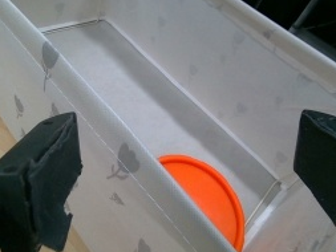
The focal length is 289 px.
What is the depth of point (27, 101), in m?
0.27
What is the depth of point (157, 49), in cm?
51.8
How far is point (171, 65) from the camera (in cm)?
50.8
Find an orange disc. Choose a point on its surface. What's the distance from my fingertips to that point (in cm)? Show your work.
Where the fingertips would meet: at (186, 128), depth ≈ 11.2 cm
Orange disc: at (202, 194), depth ≈ 35.7 cm
Ahead = object depth - fingertip depth = 35.7 - 11.2 = 24.5 cm
Right of the fingertips ≈ 3.9 cm
Down from the fingertips ≈ 10.0 cm
Total distance = √(ahead² + right² + down²) = √(24.5² + 3.9² + 10.0²) = 26.7 cm
